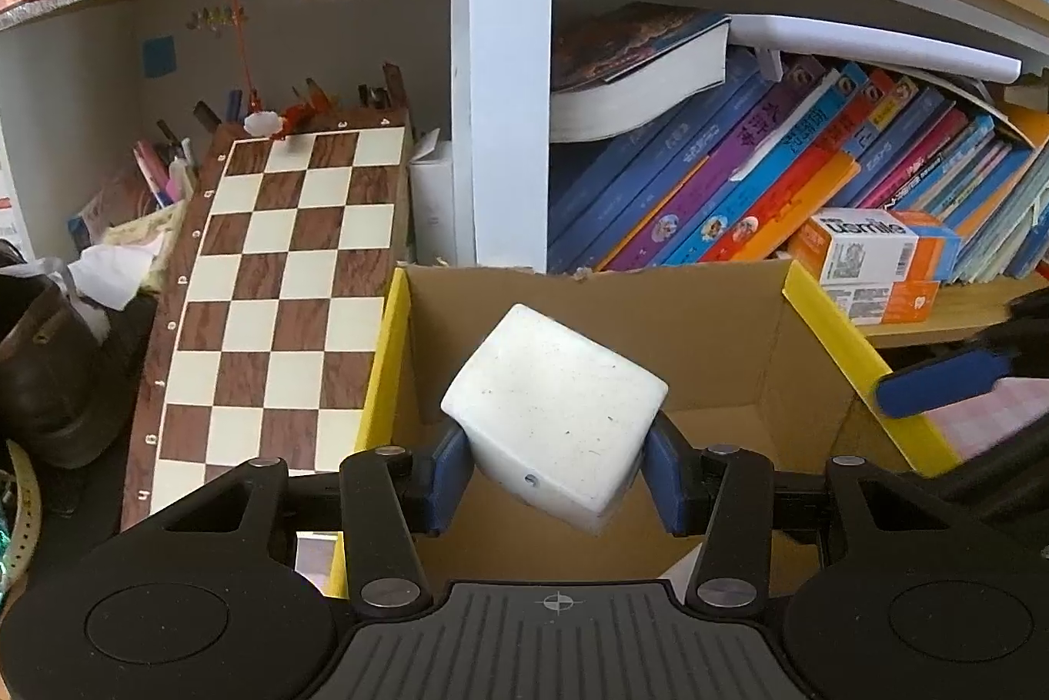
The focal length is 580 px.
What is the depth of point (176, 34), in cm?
47.1
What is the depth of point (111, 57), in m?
0.423
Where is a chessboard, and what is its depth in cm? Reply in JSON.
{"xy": [292, 235], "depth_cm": 30.8}
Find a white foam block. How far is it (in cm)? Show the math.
Position in the image: (552, 412)
Endpoints: (463, 366), (637, 464)
Apparent size = √((637 - 463)² + (464 - 366)²) = 200 px
Real size ≈ 5.0 cm
Depth = focal length · real size / apparent size = 580 · 5.0 / 200 = 14.5 cm
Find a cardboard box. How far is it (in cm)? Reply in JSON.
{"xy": [762, 363], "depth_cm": 36.8}
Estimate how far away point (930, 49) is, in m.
0.264
